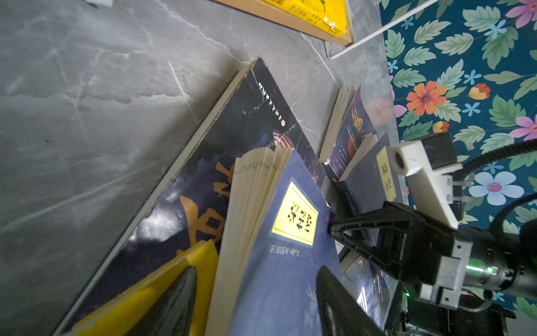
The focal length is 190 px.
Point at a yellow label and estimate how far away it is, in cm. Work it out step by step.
Location: (295, 222)
Opposite edges: (291, 239), (305, 197)
Apparent size = sqrt((305 - 291)^2 + (239 - 197)^2) = 44 px
True size ≈ 3.5 cm
Depth = focal length * true size / apparent size = 190 * 3.5 / 44 = 15.1 cm
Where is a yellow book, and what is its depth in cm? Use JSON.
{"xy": [323, 13], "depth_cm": 17.6}
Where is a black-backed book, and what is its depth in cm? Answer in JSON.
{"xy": [250, 120], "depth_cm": 14.2}
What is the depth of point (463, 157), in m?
0.53
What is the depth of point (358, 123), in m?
0.30
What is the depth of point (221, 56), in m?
0.16
